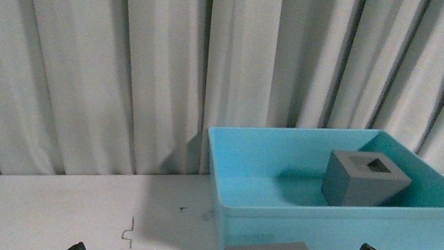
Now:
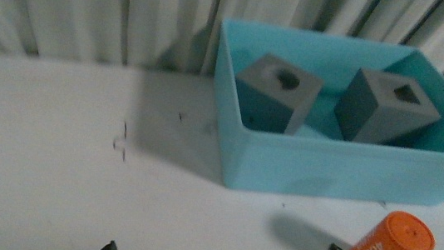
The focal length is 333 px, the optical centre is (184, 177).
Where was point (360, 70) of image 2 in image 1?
[332, 152]
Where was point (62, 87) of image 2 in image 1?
[82, 195]
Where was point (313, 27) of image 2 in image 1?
[287, 125]
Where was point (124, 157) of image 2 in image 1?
[130, 245]
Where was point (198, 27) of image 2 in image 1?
[190, 137]
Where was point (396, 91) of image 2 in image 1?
[368, 165]
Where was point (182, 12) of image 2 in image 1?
[175, 127]
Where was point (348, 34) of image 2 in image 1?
[318, 126]
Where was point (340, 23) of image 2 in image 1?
[307, 119]
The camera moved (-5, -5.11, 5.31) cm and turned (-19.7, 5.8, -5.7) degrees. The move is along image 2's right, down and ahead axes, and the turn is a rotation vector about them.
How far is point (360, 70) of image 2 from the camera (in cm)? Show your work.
Match in image 1: (332, 152)
Lens distortion: small
Corrected for the turn = (332, 152) rotated by (19.7, -5.8, 5.7) degrees = (311, 47)
Parallax in x = 311 - 360 = -49 px
Pixels from centre = 311 - 184 = 127 px
Depth = (focal length * move right - pixels from centre * move ahead) / parallax = (333 * (-5) - 127 * 5.31) / (-49) = (-1665 - 674.37) / (-49) = -2339.37 / (-49) = 47.7 cm
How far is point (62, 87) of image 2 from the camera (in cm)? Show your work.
Match in image 1: (82, 195)
Lens distortion: small
Corrected for the turn = (82, 195) rotated by (19.7, -5.8, 5.7) degrees = (42, 63)
Parallax in y = 63 - 87 = -24 px
Pixels from centre = 63 - 177 = -114 px
Depth = (focal length * move down - pixels from centre * move ahead) / parallax = (333 * (-5.11) - (-114) * 5.31) / (-24) = (-1701.63 - (-605.34)) / (-24) = -1096.29 / (-24) = 45.7 cm
